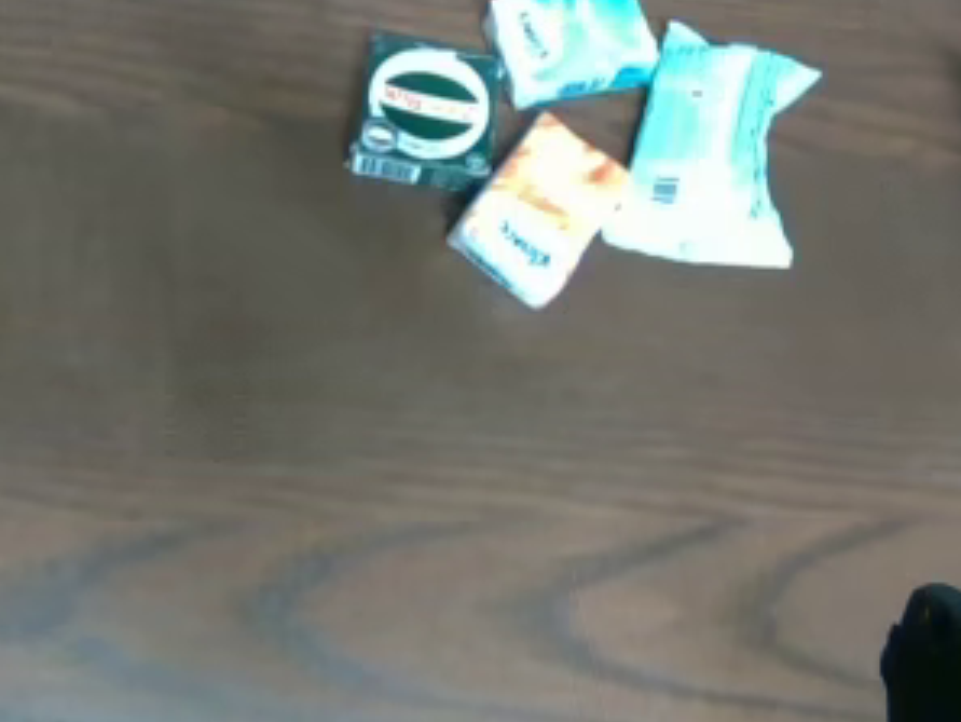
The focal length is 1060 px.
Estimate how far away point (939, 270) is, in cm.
51.4
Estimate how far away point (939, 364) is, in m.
0.497
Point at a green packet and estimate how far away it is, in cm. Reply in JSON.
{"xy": [431, 95], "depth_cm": 48.2}
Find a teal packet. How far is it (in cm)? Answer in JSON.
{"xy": [574, 43], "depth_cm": 49.5}
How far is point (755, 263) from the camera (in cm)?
47.9
